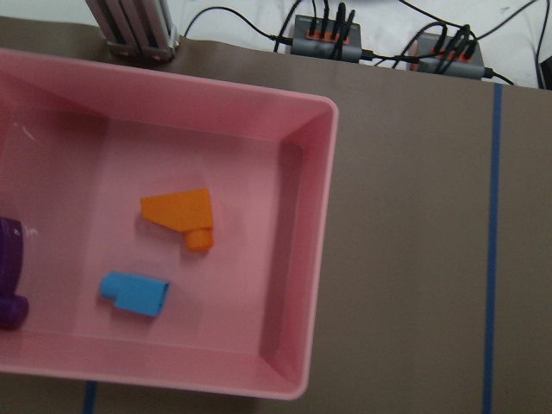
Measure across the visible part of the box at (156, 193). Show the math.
Actual size ≈ 24.0 cm
Opposite edges: (135, 384), (169, 75)
Size in the image = √((169 - 135)² + (384 - 75)²) = 311 px
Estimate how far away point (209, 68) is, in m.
0.433
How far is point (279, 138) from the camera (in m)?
0.422
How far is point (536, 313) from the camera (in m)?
0.427
